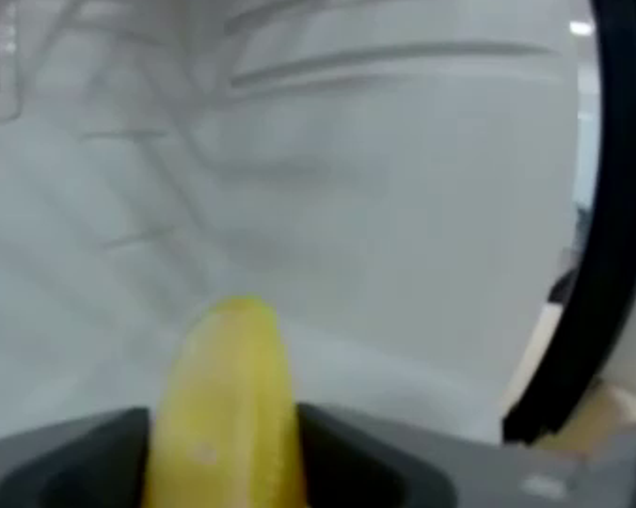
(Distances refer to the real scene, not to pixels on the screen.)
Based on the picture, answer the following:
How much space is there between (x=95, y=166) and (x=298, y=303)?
0.447ft

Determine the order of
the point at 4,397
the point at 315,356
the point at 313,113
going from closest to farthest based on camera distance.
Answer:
the point at 4,397 < the point at 313,113 < the point at 315,356

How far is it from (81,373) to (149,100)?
14.8cm

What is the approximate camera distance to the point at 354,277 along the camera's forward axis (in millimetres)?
161

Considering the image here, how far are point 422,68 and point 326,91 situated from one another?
46 mm

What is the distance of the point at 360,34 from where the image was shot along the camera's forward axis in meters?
0.12

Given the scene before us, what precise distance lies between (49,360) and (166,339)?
72 mm

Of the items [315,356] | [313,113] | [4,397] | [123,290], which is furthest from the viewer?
[315,356]

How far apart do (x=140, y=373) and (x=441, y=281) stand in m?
0.17

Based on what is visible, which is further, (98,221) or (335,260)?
(335,260)

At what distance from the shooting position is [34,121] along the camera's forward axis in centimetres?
6.9

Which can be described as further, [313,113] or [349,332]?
[349,332]

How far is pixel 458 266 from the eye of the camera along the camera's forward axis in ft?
0.46

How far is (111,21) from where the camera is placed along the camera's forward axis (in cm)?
9.0

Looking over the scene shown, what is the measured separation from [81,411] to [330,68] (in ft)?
0.71

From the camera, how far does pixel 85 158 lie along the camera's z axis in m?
0.09

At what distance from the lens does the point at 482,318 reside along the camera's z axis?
142 mm

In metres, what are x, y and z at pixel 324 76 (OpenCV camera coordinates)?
(0.008, -0.089, 0.135)

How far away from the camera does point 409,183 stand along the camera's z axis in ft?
0.45

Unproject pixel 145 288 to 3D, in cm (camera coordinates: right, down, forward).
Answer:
(-9.2, 1.9, 13.3)

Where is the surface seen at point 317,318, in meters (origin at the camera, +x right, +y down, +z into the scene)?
(0.000, 0.039, 0.174)

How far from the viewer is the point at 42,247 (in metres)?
0.08

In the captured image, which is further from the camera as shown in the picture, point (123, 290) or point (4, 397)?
point (123, 290)
